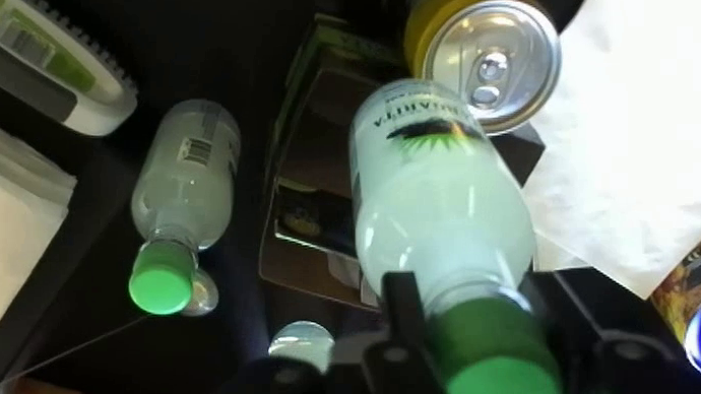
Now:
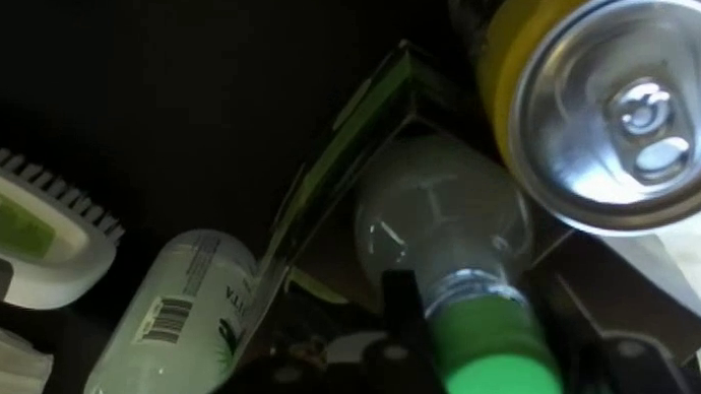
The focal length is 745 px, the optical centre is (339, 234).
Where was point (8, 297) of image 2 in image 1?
[68, 120]
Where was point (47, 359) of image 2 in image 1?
[72, 178]
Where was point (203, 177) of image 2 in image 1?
[209, 58]
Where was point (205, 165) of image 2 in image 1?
[213, 49]
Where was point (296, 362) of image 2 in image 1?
on the gripper
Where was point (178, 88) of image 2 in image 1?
out of view
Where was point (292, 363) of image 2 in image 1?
on the gripper
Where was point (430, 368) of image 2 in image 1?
on the gripper
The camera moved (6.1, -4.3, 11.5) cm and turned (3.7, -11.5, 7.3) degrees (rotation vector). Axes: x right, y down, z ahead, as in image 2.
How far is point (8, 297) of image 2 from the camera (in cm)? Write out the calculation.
Same point in image 1: (68, 120)
Lens distortion: small
With the camera's turn undone = (68, 120) rotated by (-3.7, 11.5, -7.3) degrees = (220, 197)
Parallax in x = 220 - 8 = 212 px
Pixels from centre = 220 - 339 = -119 px
Depth = (focal length * move right - pixels from centre * move ahead) / parallax = (745 * 6.1 - (-119) * 11.5) / 212 = (4544.5 - (-1368.5)) / 212 = 5913 / 212 = 27.9 cm
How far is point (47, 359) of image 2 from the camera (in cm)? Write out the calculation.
Same point in image 1: (72, 178)
Lens distortion: small
With the camera's turn undone = (72, 178) rotated by (-3.7, 11.5, -7.3) degrees = (230, 251)
Parallax in x = 230 - 47 = 183 px
Pixels from centre = 230 - 339 = -109 px
Depth = (focal length * move right - pixels from centre * move ahead) / parallax = (745 * 6.1 - (-109) * 11.5) / 183 = (4544.5 - (-1253.5)) / 183 = 5798 / 183 = 31.7 cm
